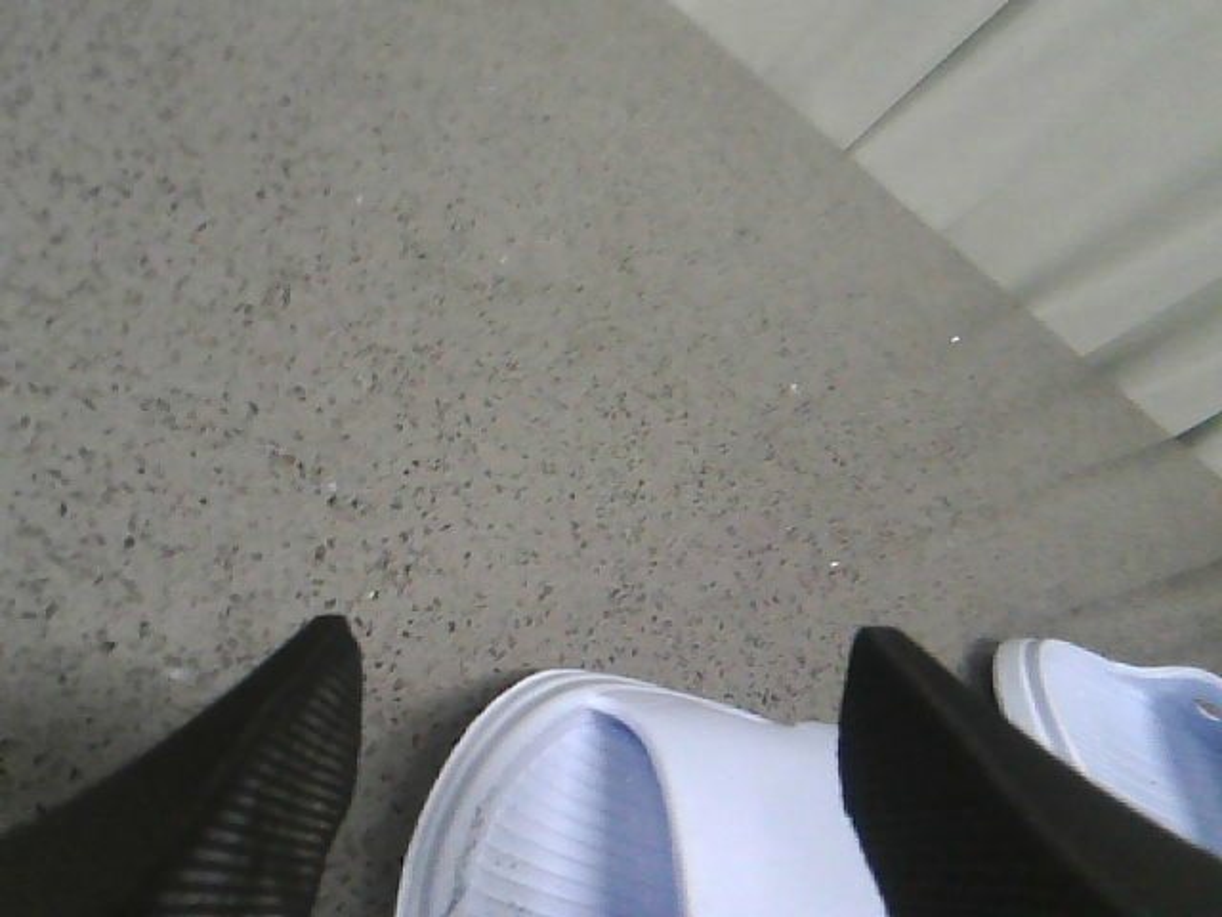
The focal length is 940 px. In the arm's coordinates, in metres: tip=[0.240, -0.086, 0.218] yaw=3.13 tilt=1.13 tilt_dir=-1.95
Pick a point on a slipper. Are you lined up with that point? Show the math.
Slipper: at (596, 793)
Where the gripper would land if lowered vertically: (261, 844)
Offset right in the image ≈ 0.068 m
Offset up in the image ≈ 0.018 m
Image right, in the arm's axes = (cos(yaw), sin(yaw)) = (cos(3.13), sin(3.13)) = (-1.000, 0.012)
Image up, in the arm's axes = (-sin(yaw), cos(yaw)) = (-0.012, -1.000)
Move = offset right × image right + offset up × image up = 0.068 × (-1.000, 0.012) + 0.018 × (-0.012, -1.000) = (-0.068, -0.017) m
New position = tip + move = (0.240, -0.086) + (-0.068, -0.017) = (0.172, -0.103) m
Length of the move = √((-0.068)² + (-0.017)²) = 0.070 m
Lined up (within 0.02 m)? 0.070 ≥ 0.02, so no
